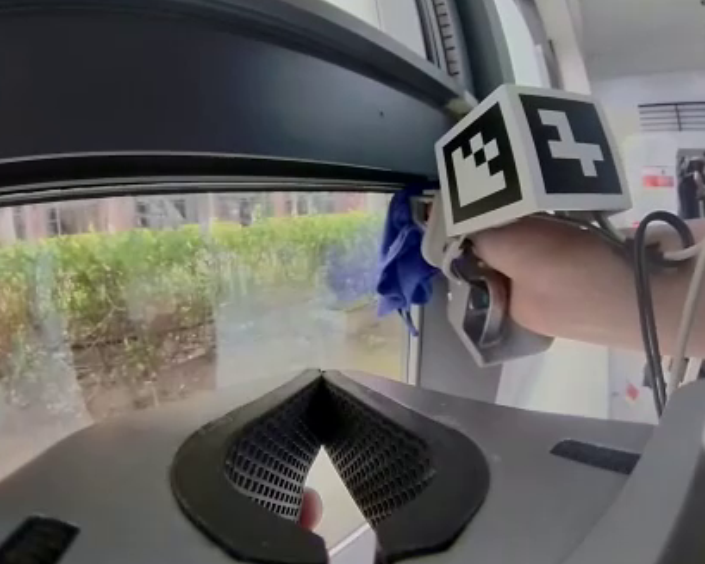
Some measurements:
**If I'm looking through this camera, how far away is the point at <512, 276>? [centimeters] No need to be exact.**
Estimated at 15 cm.

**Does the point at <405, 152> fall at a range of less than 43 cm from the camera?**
yes

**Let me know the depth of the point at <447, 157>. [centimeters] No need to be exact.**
Approximately 15 cm.

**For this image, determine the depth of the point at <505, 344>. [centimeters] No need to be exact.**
Its depth is about 18 cm.

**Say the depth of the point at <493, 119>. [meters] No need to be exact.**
The camera is 0.11 m from the point at <493, 119>.

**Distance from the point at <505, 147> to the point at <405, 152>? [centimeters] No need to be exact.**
It's about 10 cm.

